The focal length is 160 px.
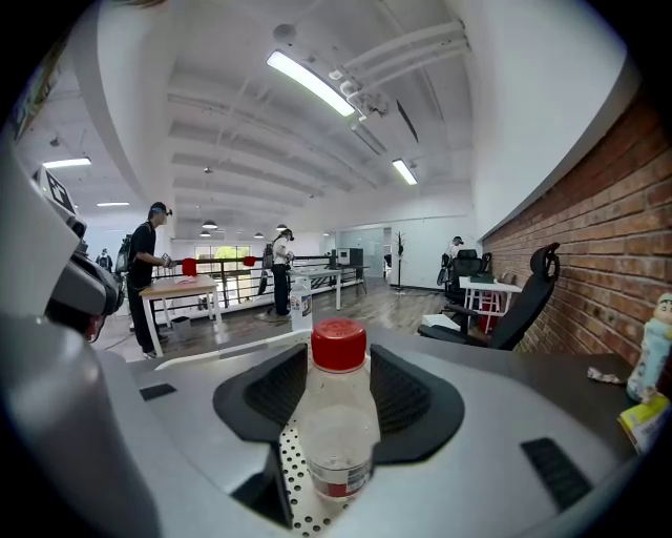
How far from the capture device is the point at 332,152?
326.4 cm

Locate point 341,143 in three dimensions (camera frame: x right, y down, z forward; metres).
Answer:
(0.069, -2.736, 2.976)

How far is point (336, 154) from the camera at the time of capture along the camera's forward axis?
11.035 ft

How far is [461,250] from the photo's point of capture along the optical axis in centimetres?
240.1

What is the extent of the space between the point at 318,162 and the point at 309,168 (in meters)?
0.39

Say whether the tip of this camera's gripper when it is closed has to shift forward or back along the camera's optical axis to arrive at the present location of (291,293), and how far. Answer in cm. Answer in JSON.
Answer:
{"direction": "forward", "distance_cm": 43.9}

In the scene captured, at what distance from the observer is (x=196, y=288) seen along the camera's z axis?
4.143 ft

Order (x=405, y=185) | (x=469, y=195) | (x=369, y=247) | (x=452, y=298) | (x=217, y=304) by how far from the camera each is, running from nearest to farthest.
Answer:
(x=217, y=304) < (x=452, y=298) < (x=469, y=195) < (x=405, y=185) < (x=369, y=247)

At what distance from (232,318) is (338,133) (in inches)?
158.74

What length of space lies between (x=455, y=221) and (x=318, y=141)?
3874 mm

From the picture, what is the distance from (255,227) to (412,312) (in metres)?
6.31

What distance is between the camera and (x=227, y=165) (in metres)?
3.44

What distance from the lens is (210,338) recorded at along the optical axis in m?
1.64

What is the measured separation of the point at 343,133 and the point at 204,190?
488.8 cm

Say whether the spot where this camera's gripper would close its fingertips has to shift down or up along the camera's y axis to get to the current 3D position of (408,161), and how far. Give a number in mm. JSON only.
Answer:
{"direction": "up", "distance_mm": 2290}

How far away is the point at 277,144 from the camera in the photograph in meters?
3.01

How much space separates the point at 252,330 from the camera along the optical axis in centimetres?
204.8

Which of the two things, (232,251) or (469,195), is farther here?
(232,251)

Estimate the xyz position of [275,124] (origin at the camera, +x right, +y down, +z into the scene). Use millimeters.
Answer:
(-1141, -2598, 2189)

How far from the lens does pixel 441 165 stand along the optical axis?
2.95 m

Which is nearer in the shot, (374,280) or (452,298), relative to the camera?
(452,298)

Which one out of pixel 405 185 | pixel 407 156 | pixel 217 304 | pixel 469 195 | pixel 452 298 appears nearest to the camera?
pixel 217 304

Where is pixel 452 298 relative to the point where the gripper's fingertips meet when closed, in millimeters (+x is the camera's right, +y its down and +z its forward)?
(1770, 431, 2043)

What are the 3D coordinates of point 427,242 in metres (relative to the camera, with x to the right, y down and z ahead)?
(2.520, -0.726, 4.125)

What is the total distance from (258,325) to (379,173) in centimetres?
495.0

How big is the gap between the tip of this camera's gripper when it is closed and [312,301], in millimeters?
3678

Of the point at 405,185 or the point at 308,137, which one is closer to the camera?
the point at 308,137
